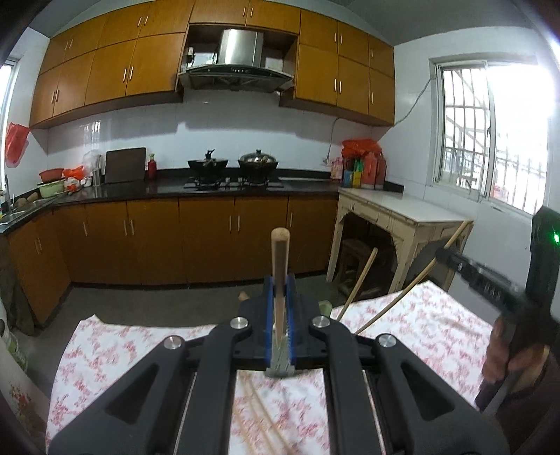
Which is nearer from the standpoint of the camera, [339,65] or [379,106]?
[339,65]

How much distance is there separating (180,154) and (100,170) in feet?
2.708

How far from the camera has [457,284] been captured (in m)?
1.242

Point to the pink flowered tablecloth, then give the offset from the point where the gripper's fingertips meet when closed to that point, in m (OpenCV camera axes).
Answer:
(116, 347), offset (-0.383, 0.243, 0.206)

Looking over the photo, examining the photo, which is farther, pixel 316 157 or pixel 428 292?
pixel 316 157

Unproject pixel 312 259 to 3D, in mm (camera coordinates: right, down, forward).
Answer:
(284, 267, 1812)

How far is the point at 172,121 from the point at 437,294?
2.180 m

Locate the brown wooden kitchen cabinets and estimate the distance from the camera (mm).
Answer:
(210, 242), 1473 mm

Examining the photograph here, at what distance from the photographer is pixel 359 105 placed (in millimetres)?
1643

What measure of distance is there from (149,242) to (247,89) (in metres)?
1.510

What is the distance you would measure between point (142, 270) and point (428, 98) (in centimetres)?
283.0

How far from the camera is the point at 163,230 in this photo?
132.8 cm

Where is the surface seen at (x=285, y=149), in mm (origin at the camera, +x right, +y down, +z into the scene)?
(57, -758, 1973)

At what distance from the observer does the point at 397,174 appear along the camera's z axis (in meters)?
1.909

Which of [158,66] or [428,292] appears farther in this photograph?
[158,66]

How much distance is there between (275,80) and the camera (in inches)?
54.11

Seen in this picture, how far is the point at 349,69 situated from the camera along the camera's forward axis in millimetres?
1483

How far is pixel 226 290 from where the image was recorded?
1.598m

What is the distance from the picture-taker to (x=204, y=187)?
1428mm
